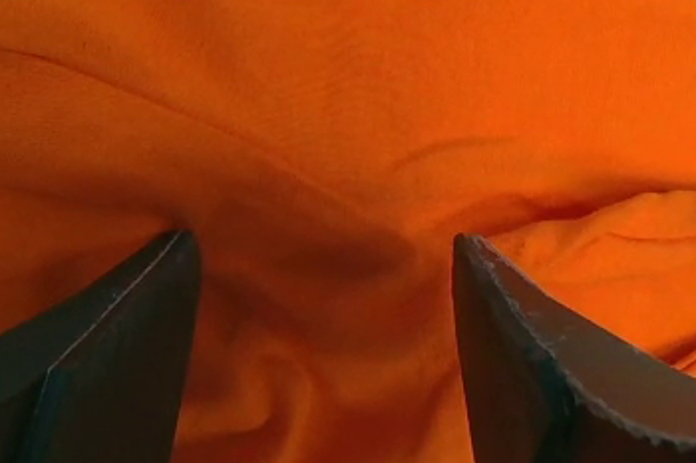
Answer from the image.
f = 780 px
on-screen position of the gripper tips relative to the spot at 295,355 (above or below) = above
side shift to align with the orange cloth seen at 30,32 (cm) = 5 left
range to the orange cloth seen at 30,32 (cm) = 13
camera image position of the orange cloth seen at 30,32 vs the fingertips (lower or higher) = higher
